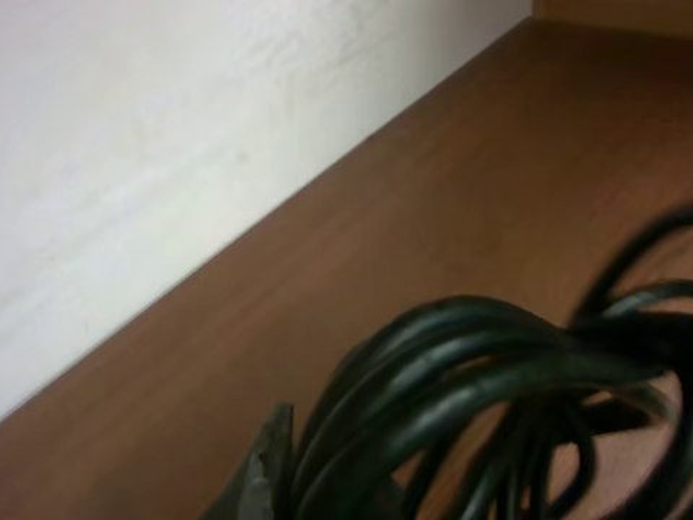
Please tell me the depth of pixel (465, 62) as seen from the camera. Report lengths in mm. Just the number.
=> 812
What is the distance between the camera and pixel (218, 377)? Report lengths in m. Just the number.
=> 0.48
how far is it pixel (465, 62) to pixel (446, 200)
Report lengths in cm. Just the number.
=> 35
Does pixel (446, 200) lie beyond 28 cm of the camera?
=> Yep
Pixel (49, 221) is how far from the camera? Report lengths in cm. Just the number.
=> 44
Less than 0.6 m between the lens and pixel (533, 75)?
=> Nope
